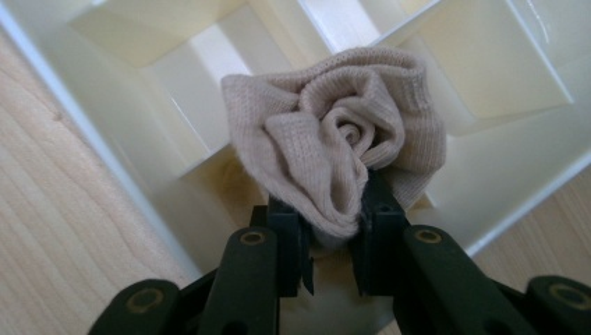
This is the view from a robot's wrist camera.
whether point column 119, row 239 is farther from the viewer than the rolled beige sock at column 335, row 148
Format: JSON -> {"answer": true}
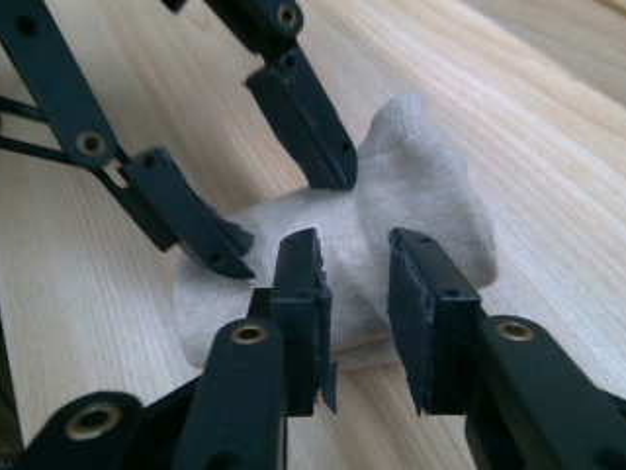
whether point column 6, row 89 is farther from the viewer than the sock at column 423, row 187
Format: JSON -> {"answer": true}
